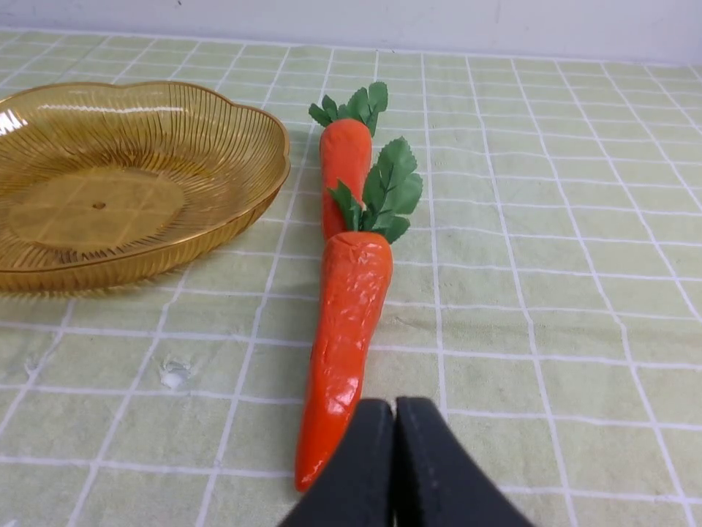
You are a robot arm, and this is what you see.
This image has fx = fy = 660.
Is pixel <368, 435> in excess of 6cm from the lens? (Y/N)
Y

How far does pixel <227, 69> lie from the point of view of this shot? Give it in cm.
approx. 67.0cm

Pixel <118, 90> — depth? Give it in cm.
approx. 53.3cm

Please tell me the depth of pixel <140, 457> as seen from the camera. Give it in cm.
approx. 28.1cm

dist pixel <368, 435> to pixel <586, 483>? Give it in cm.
approx. 21.0cm

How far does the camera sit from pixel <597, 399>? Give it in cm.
approx. 31.2cm

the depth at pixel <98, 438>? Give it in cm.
approx. 28.9cm

